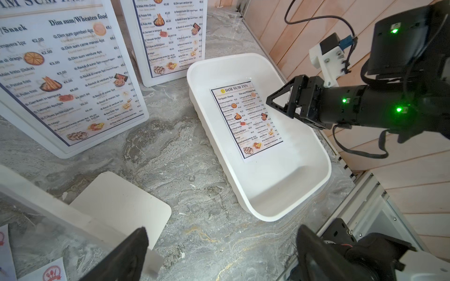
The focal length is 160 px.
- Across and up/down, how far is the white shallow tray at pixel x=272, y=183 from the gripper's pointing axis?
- right: 12.6 centimeters; down: 16.6 centimeters
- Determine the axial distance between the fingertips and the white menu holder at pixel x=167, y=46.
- about 32.2 centimeters
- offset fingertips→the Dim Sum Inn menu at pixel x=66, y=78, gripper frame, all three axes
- left: 20.5 centimeters; up: 6.6 centimeters; forward: 16.1 centimeters
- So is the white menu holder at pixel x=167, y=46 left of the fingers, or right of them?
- left
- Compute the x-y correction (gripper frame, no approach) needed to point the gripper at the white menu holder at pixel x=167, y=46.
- left: 11.2 centimeters; up: 11.0 centimeters
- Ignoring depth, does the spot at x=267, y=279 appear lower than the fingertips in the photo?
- yes
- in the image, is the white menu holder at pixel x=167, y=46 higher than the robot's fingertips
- yes
